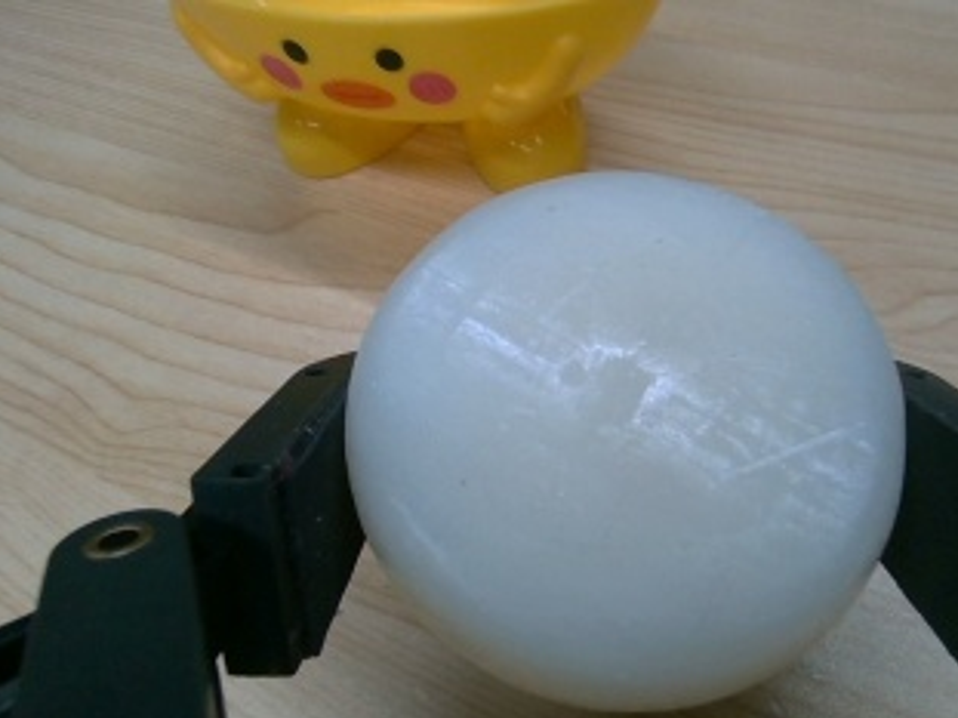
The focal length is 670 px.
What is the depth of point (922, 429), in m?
0.08
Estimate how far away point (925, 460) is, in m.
0.08
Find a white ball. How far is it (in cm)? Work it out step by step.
Pixel: (626, 420)
Edge pixels: (432, 244), (820, 632)
Apparent size = √((820 - 432)² + (632 - 244)²) = 549 px
Physical size ≈ 6.0 cm
Distance = focal length · physical size / apparent size = 670 · 6.0 / 549 = 7.3 cm
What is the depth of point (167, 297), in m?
0.17
